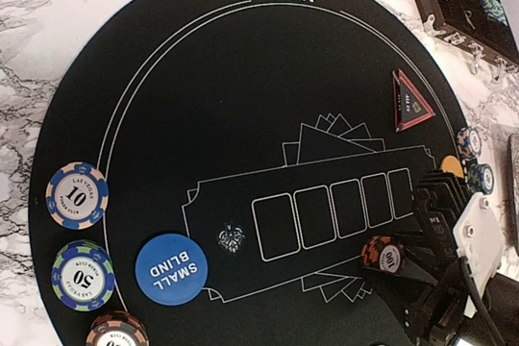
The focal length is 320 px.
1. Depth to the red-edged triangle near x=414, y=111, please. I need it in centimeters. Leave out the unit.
29.8
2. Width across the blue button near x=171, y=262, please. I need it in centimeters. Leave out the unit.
4.9
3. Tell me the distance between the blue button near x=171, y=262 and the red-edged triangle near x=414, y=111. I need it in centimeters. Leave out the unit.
28.0
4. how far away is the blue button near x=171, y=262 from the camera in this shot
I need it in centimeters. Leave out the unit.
20.9
